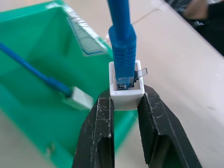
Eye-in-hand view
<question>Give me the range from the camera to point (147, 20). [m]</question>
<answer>0.391 meters or so.</answer>
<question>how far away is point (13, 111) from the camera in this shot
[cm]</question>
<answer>About 10.2 centimeters from the camera.</answer>
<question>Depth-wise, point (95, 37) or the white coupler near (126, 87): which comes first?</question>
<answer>The white coupler near (126, 87) sits closer.</answer>
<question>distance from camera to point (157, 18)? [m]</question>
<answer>0.427 meters, roughly.</answer>
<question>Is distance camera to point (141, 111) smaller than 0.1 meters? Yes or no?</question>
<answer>yes</answer>
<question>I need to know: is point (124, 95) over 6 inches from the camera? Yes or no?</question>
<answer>no</answer>
